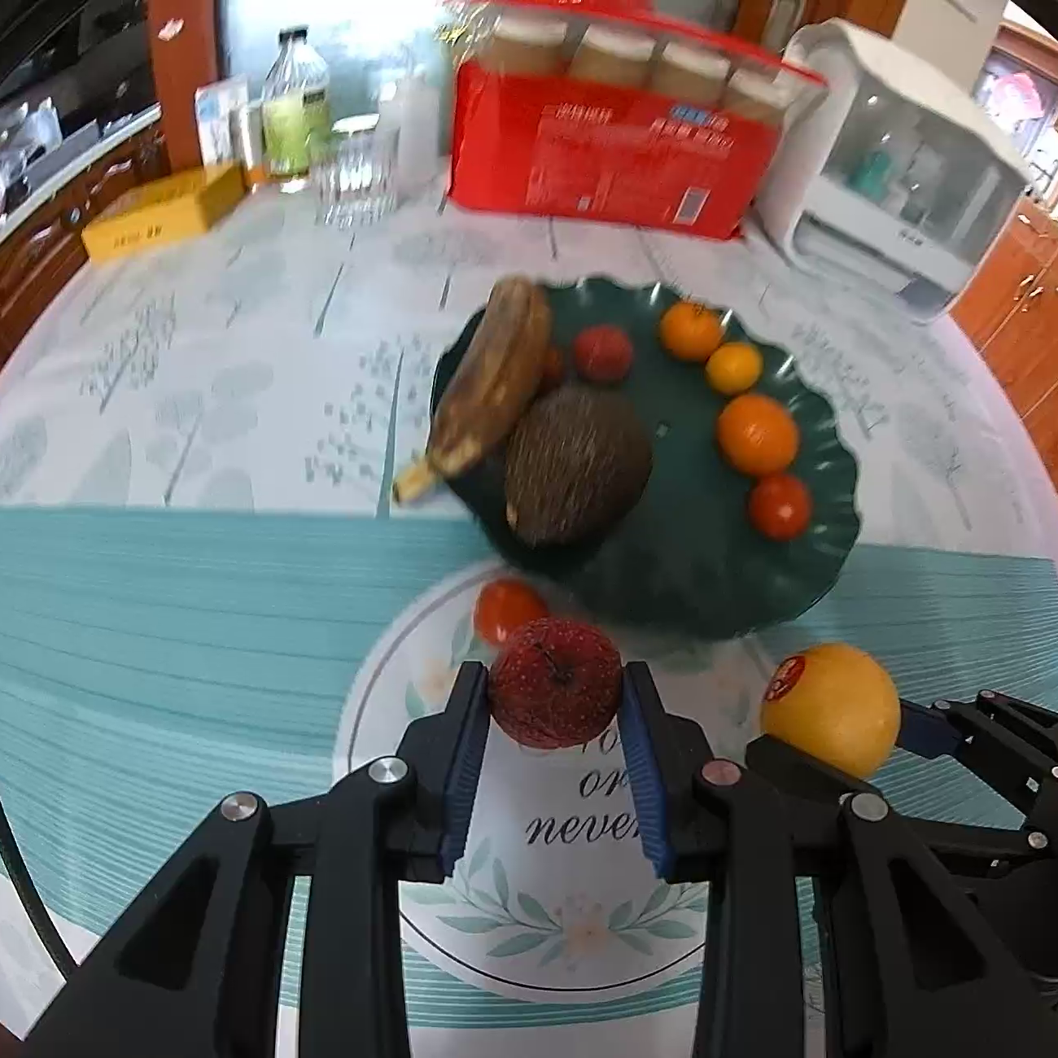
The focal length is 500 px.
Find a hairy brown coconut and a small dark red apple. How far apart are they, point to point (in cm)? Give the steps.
Hairy brown coconut: at (578, 465), depth ≈ 18.8 cm
Small dark red apple: at (555, 692), depth ≈ 10.8 cm
Gap across the image ≈ 6.5 cm
Depth gap = 18.8 − 10.8 = 8.0 cm
Total distance = √(gap across the image² + depth gap²) = √(6.5² + 8.0²) = 10.3 cm
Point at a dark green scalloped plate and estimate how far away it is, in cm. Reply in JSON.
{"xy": [679, 570], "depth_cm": 22.7}
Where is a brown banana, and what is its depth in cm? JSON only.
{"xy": [496, 375], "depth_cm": 19.5}
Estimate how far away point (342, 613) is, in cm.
20.4
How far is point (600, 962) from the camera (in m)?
0.15
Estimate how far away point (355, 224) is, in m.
0.35
